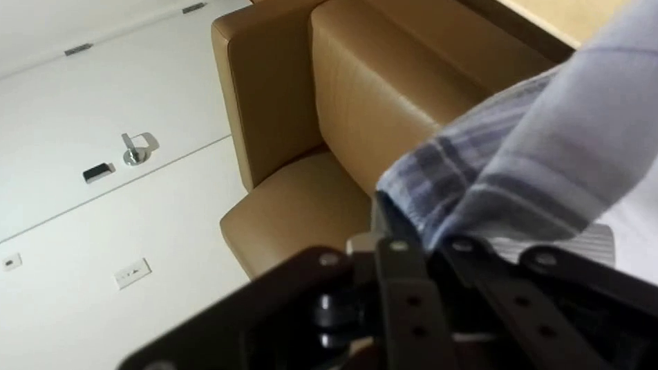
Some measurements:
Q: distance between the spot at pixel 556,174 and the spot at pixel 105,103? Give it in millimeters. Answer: ~2434 mm
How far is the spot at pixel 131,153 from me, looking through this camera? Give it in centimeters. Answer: Approximately 204.7 cm.
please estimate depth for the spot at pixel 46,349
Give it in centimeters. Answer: I'd estimate 157.8 cm.
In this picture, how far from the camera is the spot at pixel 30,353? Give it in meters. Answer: 1.569 m.
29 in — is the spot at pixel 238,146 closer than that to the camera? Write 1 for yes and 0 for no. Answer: 0
